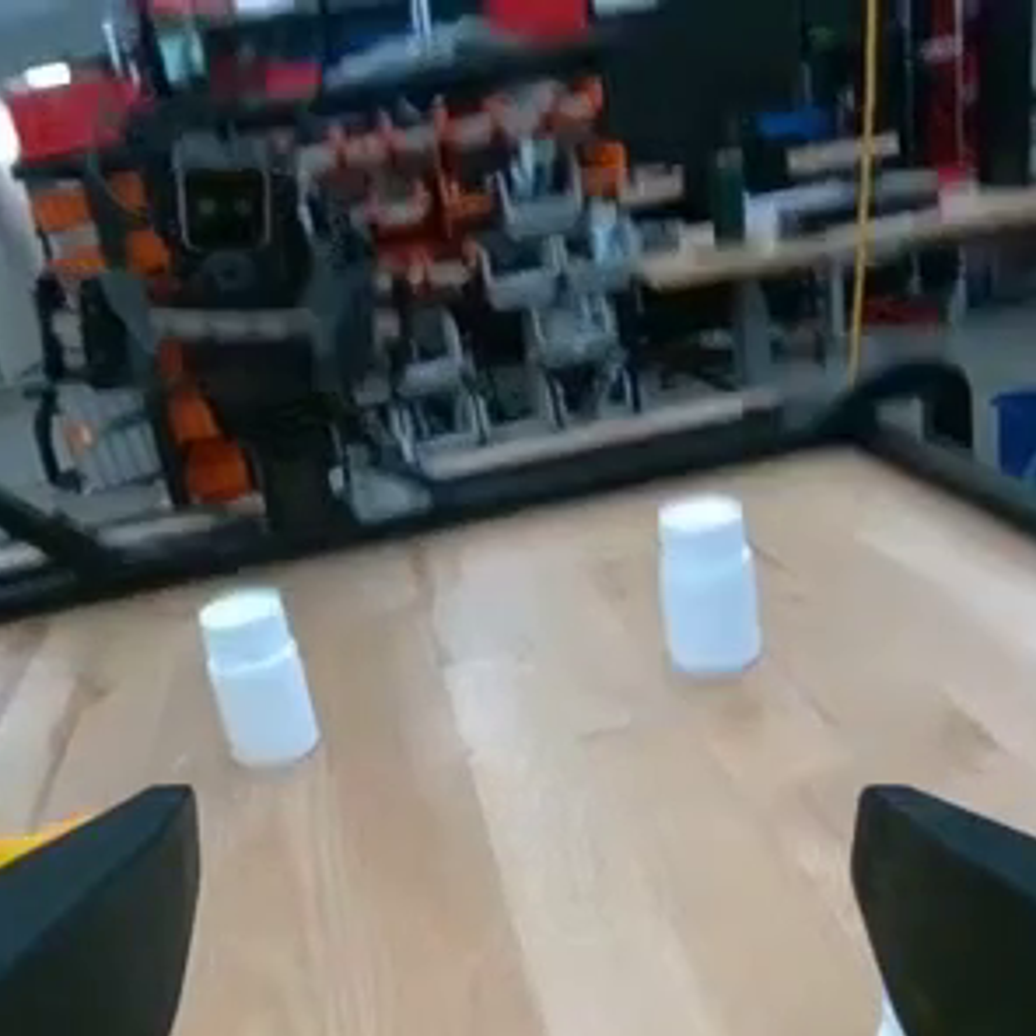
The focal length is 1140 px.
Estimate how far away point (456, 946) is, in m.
0.359
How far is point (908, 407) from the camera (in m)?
0.769
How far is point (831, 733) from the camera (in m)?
0.432
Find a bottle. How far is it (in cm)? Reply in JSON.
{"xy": [253, 666], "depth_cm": 47.6}
